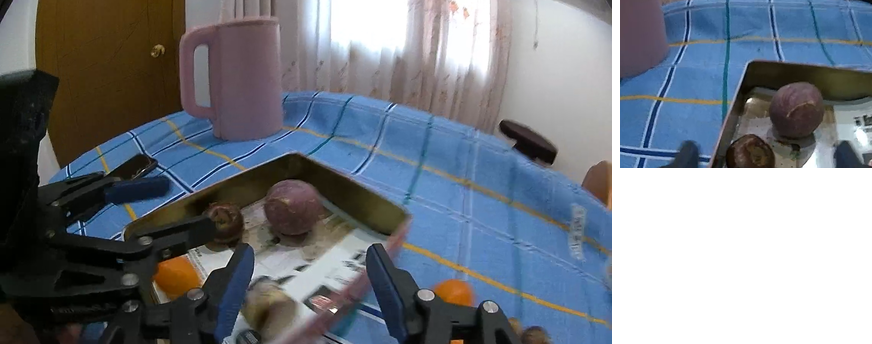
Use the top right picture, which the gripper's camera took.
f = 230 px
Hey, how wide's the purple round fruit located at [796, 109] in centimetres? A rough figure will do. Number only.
5

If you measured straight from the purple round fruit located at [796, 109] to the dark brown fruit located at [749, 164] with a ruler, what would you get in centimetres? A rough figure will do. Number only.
6

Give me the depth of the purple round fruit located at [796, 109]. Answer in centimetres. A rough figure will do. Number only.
18

